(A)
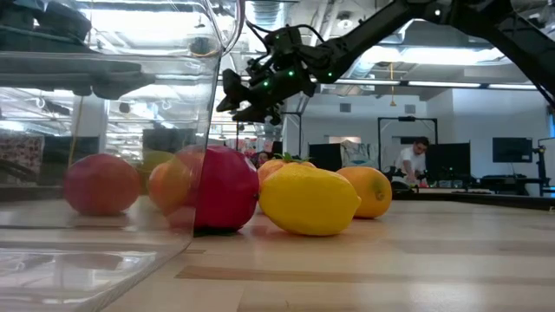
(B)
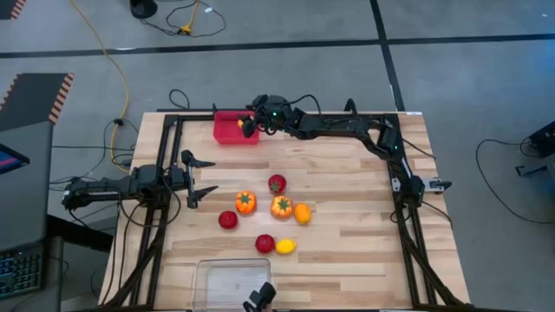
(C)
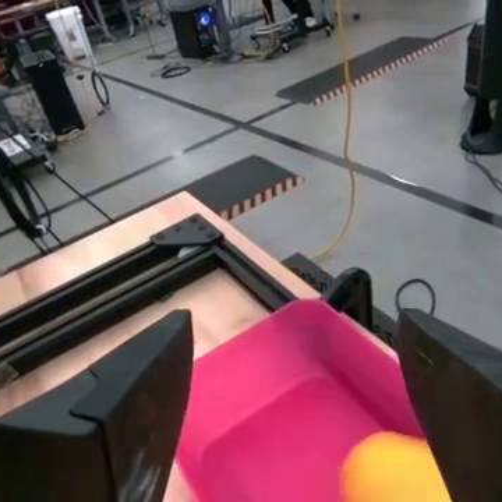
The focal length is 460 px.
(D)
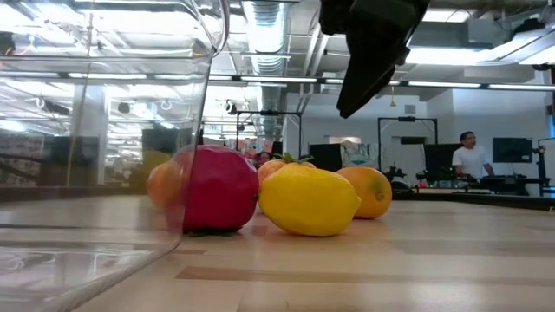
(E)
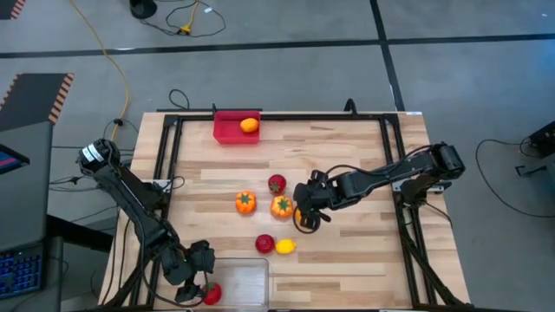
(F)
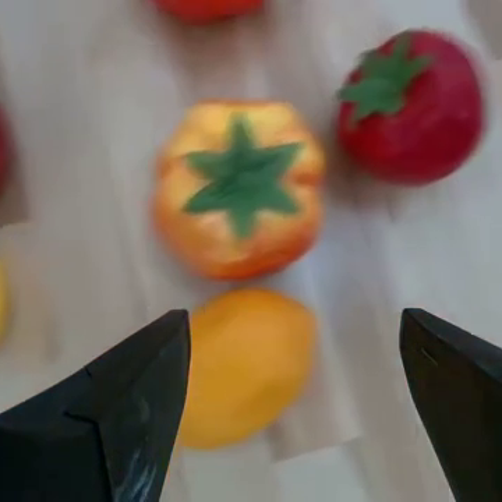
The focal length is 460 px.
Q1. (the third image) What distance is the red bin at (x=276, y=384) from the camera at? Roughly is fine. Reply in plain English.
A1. That's 314 mm.

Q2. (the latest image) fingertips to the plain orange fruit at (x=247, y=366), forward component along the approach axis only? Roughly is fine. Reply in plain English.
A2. 58 mm from the fingertips.

